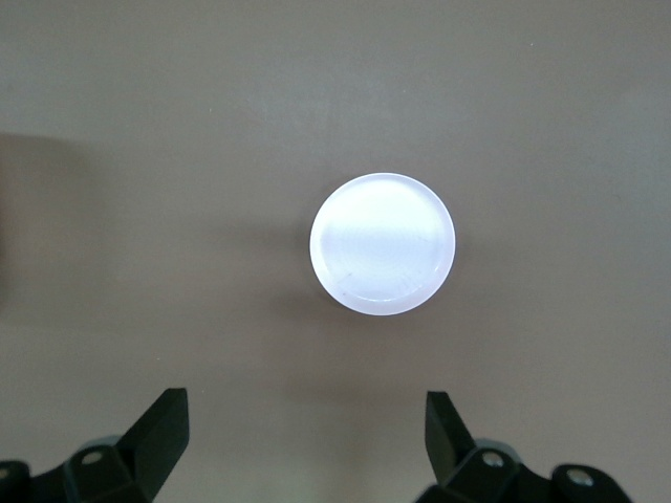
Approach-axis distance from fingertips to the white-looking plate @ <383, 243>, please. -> Along where the gripper points, the separation between its tips and the white-looking plate @ <383, 243> is 37.3 centimetres.
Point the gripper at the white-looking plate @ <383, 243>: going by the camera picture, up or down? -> In my own camera frame, to point at the white-looking plate @ <383, 243> I have to go up.
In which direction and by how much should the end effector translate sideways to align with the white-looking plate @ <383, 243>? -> The sideways correction needed to align the end effector with the white-looking plate @ <383, 243> is 7.3 centimetres right.
